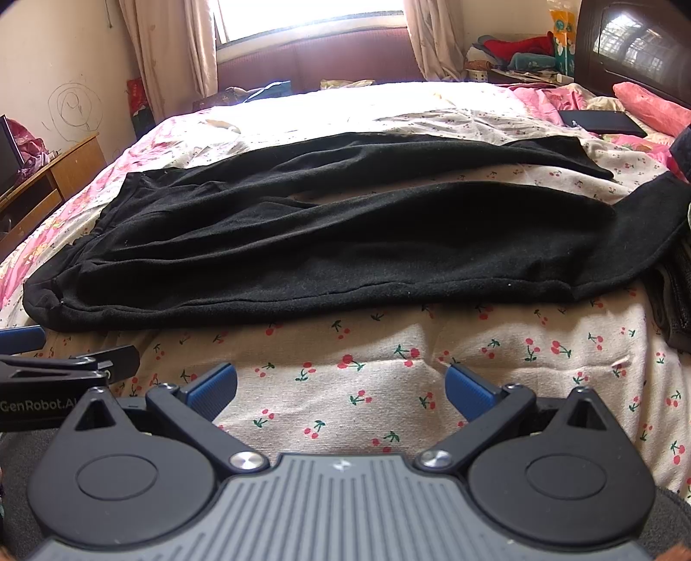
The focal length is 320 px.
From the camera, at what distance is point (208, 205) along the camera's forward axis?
1.242 ft

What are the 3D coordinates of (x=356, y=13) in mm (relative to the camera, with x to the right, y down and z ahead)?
(109, -1884, 1590)

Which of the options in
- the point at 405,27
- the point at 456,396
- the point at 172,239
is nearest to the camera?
the point at 456,396

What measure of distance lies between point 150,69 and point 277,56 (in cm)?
97.3

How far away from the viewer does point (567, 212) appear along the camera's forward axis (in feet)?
0.877

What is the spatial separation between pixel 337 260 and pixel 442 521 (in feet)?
0.786

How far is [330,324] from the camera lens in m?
0.223

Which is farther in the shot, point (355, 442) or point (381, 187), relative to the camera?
point (381, 187)

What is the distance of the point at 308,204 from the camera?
35.3 cm

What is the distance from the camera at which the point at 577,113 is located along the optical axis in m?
0.566

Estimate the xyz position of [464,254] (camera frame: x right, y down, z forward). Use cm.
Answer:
(10.4, -2.9, 25.7)

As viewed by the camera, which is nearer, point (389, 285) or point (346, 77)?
point (389, 285)

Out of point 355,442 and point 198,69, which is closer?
point 355,442

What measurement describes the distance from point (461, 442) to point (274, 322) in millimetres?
187

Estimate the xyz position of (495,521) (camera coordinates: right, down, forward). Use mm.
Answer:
(25, 37, 37)

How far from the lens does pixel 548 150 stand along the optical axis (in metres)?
0.379

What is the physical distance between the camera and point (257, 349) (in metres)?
0.218

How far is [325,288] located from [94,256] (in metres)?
0.338

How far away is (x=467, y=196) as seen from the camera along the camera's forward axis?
285 mm

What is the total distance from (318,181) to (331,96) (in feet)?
2.254

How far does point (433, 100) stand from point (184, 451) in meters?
0.838

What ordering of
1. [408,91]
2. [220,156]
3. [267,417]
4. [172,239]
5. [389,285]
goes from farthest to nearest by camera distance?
[408,91]
[220,156]
[172,239]
[389,285]
[267,417]

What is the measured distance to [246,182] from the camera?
465 millimetres
